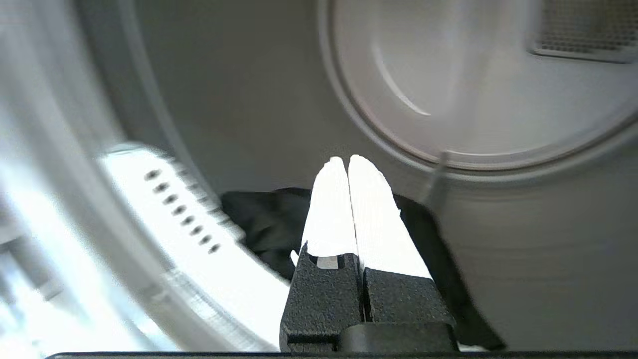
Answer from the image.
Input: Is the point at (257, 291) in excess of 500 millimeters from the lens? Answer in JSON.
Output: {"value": false}
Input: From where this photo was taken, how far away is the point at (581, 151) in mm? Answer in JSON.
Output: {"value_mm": 592}
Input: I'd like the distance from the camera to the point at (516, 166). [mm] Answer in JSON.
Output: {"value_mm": 650}
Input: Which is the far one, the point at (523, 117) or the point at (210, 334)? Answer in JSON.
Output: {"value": "point at (523, 117)"}
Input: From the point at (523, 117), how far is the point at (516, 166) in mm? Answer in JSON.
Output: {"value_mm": 97}
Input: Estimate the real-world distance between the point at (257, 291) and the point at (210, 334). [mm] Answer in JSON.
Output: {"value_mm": 42}
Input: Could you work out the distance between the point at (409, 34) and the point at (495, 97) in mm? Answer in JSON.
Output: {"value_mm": 224}
